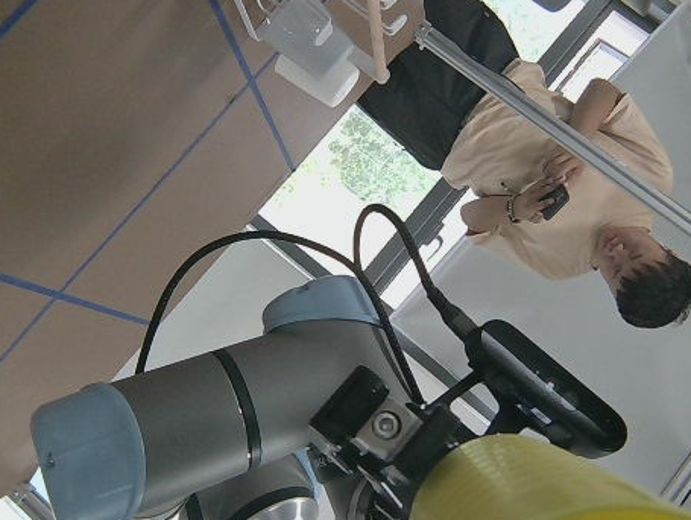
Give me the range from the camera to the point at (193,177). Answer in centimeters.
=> Its depth is about 106.7 cm.
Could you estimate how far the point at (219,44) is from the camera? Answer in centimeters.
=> Estimated at 88.4 cm.
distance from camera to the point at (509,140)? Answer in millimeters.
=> 1683 mm or so.
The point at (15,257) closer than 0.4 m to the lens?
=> No.
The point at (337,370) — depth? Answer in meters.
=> I'd say 0.443 m.
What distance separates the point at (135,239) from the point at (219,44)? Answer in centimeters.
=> roughly 32.8 cm
